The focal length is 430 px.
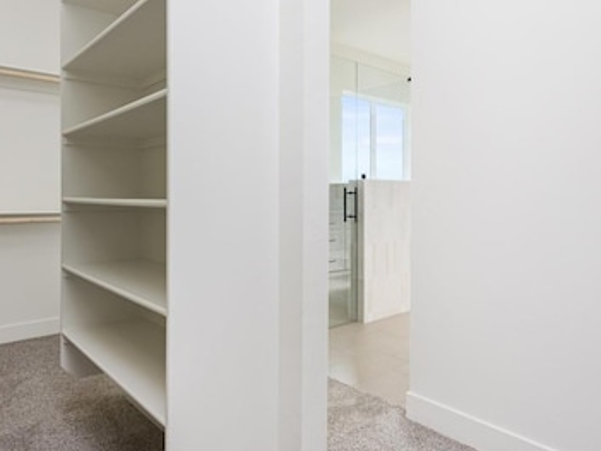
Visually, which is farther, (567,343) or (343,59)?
(343,59)

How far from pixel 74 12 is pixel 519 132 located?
2010 millimetres

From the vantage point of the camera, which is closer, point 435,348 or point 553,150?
point 553,150

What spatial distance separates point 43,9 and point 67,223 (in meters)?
1.97

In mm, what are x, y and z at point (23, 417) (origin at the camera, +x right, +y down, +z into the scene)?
(-1313, 899, 1973)

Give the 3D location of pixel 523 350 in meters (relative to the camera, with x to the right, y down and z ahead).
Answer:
(0.84, 0.47, 1.73)

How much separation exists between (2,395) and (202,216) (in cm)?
190

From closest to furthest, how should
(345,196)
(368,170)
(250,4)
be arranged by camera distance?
(250,4)
(345,196)
(368,170)

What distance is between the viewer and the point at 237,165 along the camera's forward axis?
119cm

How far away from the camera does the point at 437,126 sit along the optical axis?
1.97 metres

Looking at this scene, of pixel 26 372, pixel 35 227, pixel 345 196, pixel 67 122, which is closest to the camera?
pixel 67 122

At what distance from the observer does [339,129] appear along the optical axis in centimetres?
418

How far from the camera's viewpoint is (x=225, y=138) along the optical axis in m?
1.16

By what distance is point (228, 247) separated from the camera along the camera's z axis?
3.89ft

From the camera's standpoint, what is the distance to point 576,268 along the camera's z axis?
159 cm

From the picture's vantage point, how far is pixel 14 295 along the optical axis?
9.69 ft

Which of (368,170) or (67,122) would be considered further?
(368,170)

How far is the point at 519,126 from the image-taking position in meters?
1.72

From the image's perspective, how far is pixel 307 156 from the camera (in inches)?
49.0

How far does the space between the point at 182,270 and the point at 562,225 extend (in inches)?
53.2

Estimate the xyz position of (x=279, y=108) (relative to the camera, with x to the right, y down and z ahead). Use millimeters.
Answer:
(-66, -351, 1279)

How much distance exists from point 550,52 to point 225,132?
49.7 inches

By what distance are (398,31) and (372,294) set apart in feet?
8.47
